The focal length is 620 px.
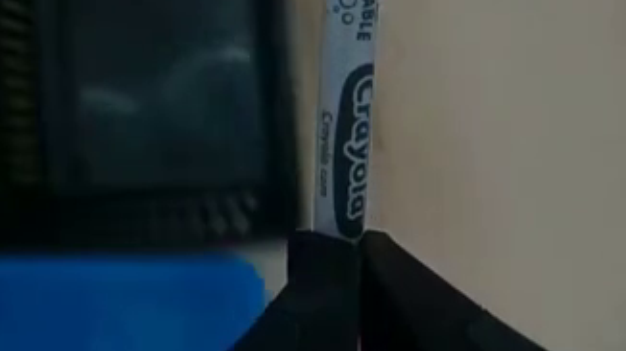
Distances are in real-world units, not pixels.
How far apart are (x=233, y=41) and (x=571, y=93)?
123mm

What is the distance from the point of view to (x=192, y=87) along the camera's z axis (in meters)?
0.226

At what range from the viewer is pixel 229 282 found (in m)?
0.188

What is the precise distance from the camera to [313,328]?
7.0cm

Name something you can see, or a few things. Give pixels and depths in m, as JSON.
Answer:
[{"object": "black basket", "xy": [96, 27], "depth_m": 0.225}, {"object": "grey crayon", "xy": [346, 48], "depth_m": 0.093}]

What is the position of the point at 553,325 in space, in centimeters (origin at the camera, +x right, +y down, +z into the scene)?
(8.7, 5.4, 23.1)

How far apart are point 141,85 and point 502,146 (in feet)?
0.436

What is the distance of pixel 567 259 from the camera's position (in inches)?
9.04

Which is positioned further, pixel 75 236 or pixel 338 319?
pixel 75 236

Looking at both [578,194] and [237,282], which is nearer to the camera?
[237,282]

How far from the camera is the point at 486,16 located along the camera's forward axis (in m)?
0.225

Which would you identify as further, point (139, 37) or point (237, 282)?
point (139, 37)

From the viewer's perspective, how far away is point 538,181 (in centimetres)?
22.8

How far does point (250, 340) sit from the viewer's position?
0.068 metres

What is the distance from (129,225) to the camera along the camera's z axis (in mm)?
223

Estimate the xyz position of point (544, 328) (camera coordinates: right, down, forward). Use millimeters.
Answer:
(84, 56, 232)

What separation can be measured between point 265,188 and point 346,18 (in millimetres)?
141

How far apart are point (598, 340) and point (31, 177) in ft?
0.698
